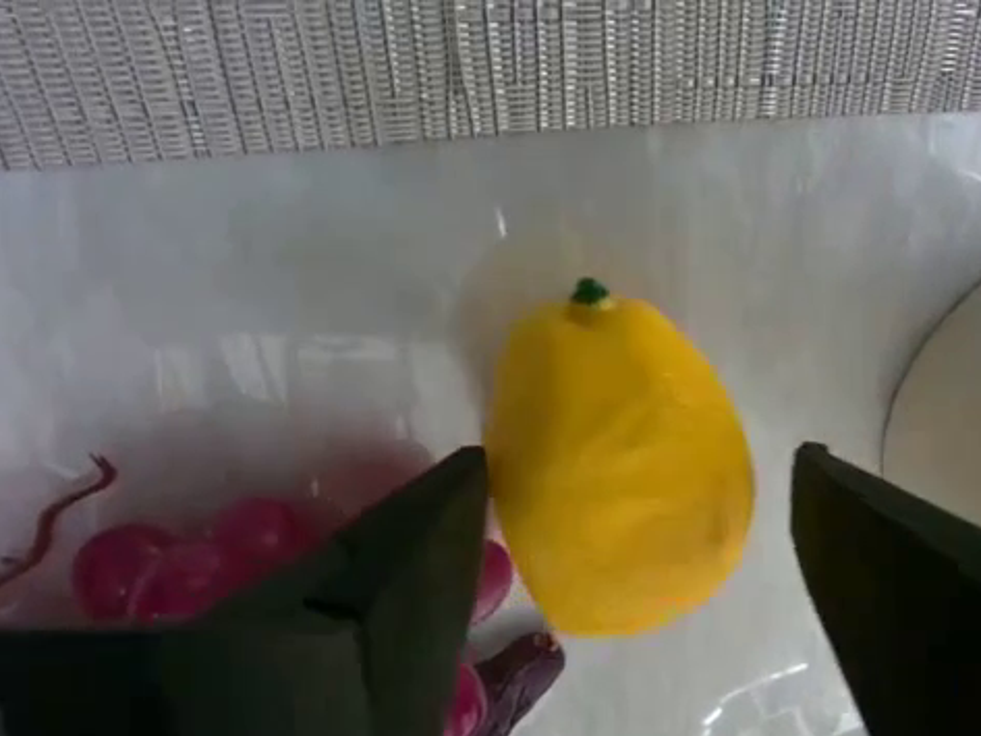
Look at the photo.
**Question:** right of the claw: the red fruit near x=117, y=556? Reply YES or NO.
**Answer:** NO.

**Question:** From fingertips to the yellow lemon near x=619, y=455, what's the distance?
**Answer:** 1.1 cm.

